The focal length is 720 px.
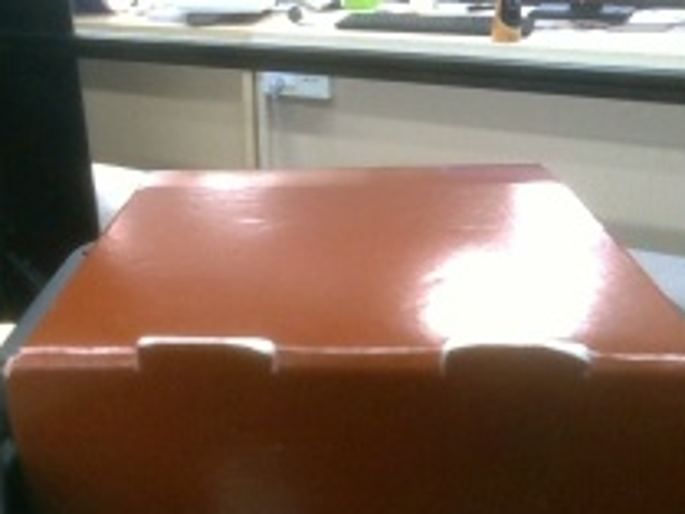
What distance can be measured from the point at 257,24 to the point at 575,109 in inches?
28.96

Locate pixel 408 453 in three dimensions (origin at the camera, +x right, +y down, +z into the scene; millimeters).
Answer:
(6, 19, 71)

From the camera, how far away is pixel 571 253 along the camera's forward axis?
86mm

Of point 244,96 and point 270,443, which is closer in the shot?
point 270,443

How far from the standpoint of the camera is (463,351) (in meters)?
0.068

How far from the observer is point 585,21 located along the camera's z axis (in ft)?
5.612

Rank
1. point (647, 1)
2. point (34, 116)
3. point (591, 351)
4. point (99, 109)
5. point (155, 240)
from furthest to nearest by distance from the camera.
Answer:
point (99, 109)
point (647, 1)
point (34, 116)
point (155, 240)
point (591, 351)

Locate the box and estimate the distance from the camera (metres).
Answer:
[365, 381], 0.068 metres

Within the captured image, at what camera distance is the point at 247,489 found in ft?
0.236

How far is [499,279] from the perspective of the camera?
80 millimetres

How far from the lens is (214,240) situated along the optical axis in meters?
0.089

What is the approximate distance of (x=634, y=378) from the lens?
0.223 feet

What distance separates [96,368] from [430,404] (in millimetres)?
32

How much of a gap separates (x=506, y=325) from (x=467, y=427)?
1.0 centimetres

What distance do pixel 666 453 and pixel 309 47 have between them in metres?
1.095

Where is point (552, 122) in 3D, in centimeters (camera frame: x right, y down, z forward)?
(41.7, -27.1, 147.4)

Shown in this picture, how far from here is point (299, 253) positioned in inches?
3.39

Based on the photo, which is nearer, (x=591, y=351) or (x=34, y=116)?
(x=591, y=351)
